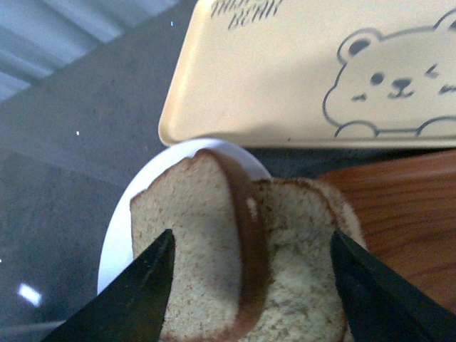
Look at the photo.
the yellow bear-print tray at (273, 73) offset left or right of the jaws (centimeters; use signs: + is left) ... -3.3
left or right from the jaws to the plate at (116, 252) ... left
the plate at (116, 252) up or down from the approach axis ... down
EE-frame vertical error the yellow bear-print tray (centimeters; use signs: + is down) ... -2.0
